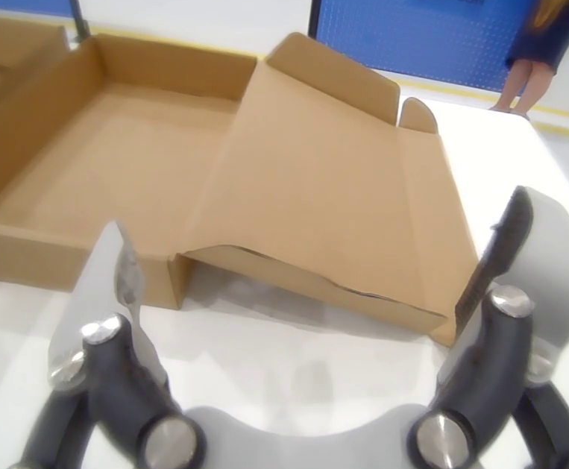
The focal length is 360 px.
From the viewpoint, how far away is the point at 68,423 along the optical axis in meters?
0.08

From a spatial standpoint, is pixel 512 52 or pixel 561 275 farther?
pixel 512 52

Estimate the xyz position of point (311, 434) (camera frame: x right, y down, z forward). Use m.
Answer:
(0.017, 0.133, 0.246)

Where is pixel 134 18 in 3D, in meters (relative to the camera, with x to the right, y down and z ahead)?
(-0.970, -1.375, 2.220)

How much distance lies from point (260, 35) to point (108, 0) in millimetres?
963

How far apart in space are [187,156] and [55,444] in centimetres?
36.5

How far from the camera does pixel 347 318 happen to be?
0.986ft

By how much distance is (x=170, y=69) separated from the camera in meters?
0.47

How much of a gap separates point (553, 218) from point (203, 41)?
2.61 m

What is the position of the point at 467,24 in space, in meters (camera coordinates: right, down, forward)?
(1.098, -1.261, 1.947)

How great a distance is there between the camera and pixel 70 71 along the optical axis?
1.370 feet

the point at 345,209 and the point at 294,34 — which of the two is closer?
the point at 345,209

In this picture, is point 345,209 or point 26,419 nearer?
point 26,419

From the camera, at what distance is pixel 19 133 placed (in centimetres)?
36.4

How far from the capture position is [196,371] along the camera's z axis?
0.27 m

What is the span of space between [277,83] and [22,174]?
0.29m

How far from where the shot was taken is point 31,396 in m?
0.25

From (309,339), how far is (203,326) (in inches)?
3.27

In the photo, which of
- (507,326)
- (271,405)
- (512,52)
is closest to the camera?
(507,326)

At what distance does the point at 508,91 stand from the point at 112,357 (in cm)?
256.6

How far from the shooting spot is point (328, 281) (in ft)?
0.74

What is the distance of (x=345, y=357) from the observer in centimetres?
28.1

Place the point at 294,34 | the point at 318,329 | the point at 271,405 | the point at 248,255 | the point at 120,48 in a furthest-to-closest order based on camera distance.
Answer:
1. the point at 120,48
2. the point at 294,34
3. the point at 318,329
4. the point at 271,405
5. the point at 248,255
